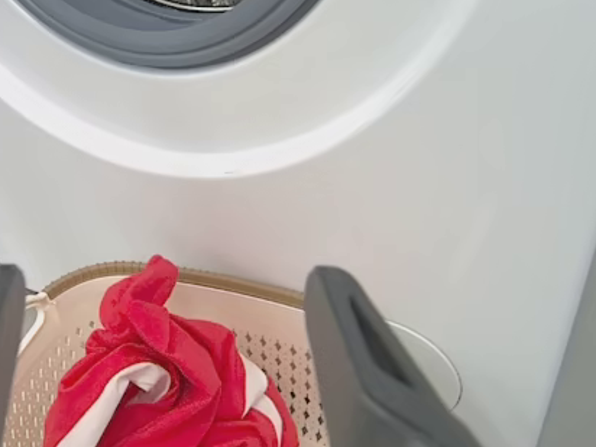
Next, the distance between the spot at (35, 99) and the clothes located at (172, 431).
roughly 28.2 centimetres

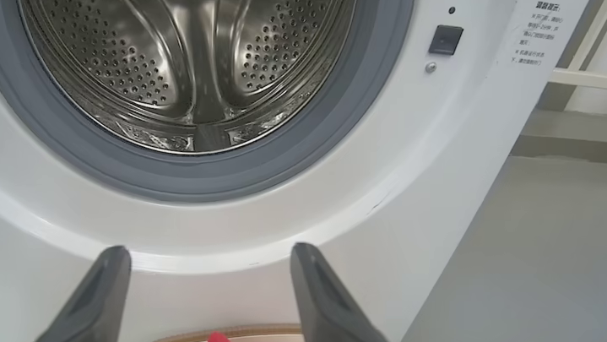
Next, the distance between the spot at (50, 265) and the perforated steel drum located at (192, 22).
roughly 39.9 centimetres

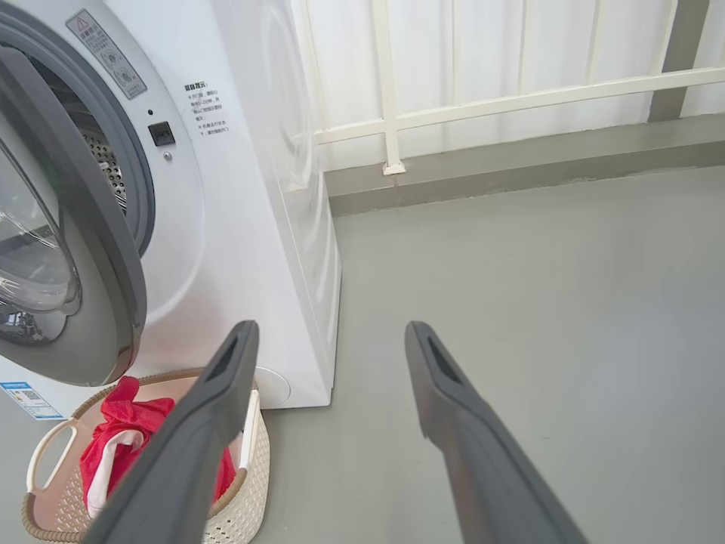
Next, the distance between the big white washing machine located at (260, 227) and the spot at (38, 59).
roughly 26.6 centimetres

